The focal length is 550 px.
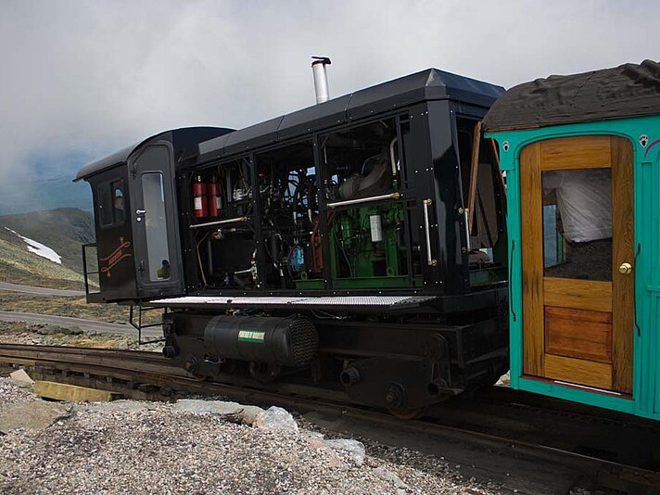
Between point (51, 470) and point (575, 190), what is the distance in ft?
14.8

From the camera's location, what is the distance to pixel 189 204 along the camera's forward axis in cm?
854

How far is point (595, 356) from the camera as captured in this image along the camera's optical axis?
4.10 meters

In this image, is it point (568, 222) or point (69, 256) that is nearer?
point (568, 222)

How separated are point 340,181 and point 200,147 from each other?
2.54m

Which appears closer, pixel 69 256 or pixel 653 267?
pixel 653 267

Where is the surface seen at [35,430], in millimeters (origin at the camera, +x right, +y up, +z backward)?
(-2810, -1748, -5278)

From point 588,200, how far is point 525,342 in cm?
123

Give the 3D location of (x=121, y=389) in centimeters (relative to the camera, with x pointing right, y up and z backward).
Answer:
(-331, -227, -881)

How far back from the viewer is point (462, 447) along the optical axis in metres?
5.17

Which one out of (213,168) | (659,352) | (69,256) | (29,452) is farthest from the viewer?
(69,256)

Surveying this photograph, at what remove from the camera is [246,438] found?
478 centimetres

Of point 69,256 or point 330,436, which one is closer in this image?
point 330,436

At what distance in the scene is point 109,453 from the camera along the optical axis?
4.46m

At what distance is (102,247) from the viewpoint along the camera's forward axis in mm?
9287

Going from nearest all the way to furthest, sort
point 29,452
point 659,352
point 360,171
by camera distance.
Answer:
point 659,352 < point 29,452 < point 360,171

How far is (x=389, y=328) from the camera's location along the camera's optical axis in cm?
574

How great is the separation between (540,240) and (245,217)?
4318mm

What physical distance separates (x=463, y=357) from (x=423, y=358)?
16.7 inches

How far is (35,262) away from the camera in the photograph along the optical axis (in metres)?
45.4

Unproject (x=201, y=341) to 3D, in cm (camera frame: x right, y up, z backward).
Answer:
(-186, -136, -803)

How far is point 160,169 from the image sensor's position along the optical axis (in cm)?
857

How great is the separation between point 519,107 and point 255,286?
4.61 metres
